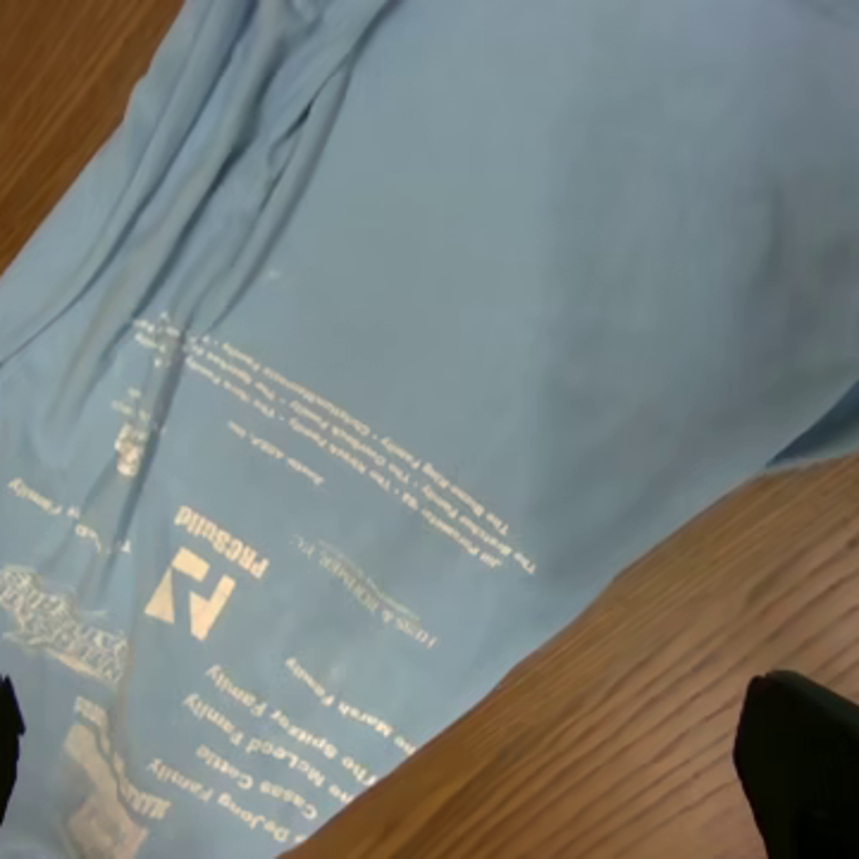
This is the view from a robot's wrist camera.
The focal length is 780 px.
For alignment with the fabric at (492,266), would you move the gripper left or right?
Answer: Confirmed: right.
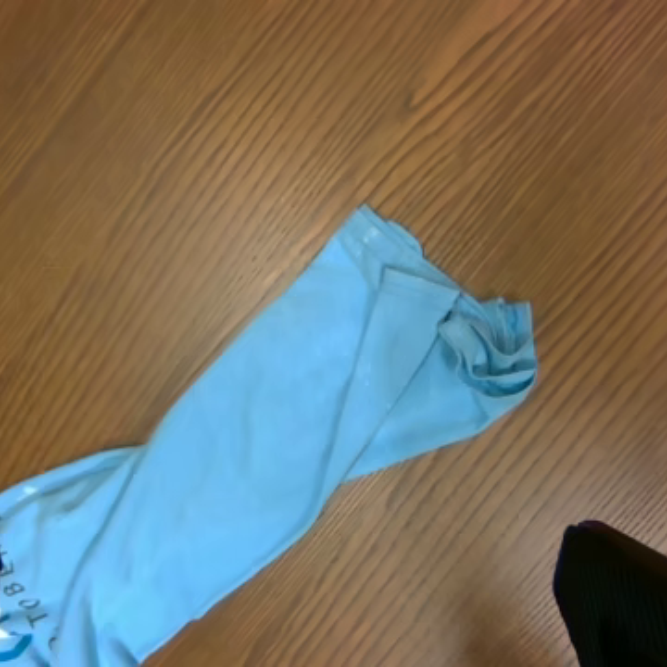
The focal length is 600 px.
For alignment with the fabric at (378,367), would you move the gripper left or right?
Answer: Confirmed: right.
